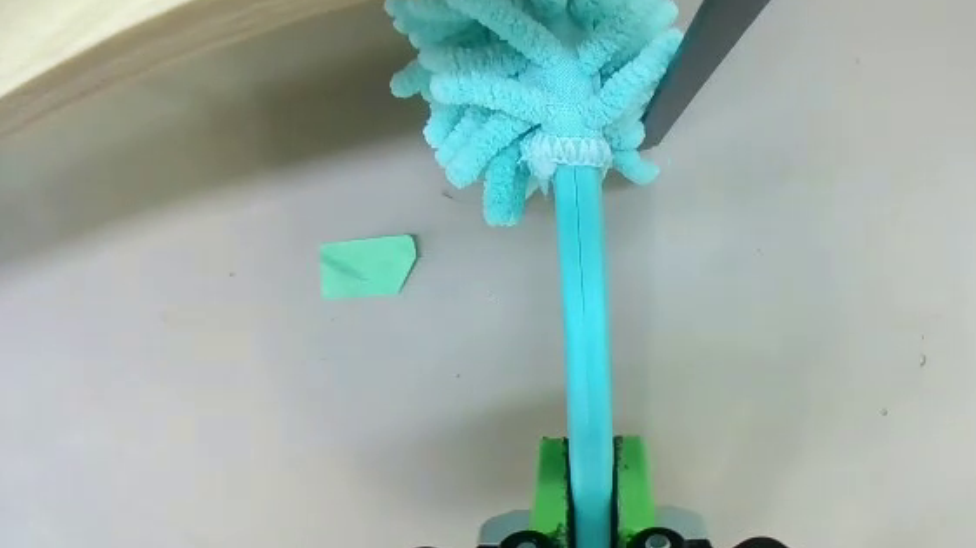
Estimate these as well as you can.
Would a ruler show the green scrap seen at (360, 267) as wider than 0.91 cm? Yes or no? yes
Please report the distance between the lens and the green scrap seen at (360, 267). 22 cm
